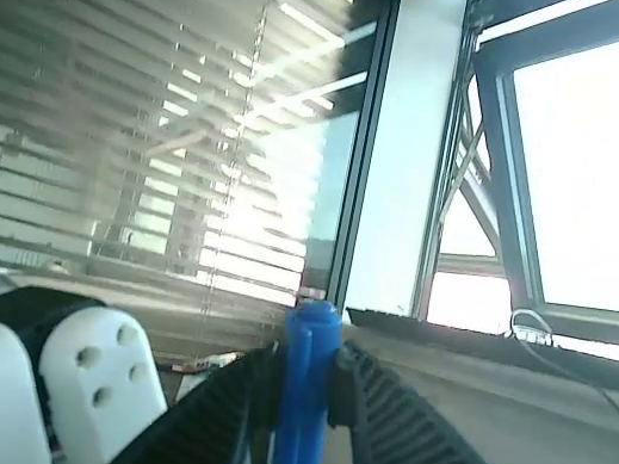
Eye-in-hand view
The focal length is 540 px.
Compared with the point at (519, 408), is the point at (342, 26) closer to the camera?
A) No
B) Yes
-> A
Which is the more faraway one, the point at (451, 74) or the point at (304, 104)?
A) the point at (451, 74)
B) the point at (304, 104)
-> A
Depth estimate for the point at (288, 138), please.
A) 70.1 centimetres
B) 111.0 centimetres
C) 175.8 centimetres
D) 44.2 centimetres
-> A
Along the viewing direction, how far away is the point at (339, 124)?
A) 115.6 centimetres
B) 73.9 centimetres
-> B
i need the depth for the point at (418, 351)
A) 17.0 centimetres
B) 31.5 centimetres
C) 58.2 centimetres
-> C
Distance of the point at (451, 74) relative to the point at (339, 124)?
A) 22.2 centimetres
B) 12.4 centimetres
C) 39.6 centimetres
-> A
